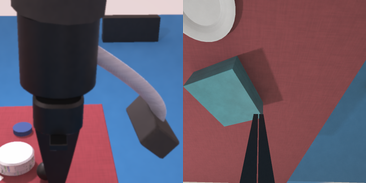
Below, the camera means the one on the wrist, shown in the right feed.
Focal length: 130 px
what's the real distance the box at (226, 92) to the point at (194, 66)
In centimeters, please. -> The distance is about 12.2 centimeters.
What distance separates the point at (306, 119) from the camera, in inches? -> I'd estimate 20.8 inches.
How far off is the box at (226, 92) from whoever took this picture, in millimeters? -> Roughly 320 millimeters from the viewpoint.
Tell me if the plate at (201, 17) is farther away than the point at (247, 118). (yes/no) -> No.
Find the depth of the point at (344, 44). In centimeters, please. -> 33.0 centimeters from the camera.
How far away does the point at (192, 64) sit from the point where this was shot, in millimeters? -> Maybe 332 millimeters.
